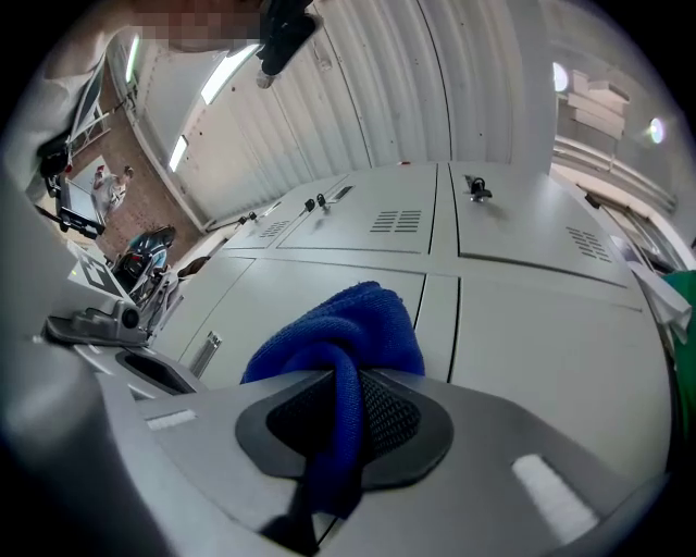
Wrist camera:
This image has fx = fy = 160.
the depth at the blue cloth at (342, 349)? approximately 99 millimetres
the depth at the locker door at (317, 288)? approximately 184 millimetres
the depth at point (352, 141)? approximately 1253 millimetres
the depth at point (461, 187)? approximately 247 millimetres
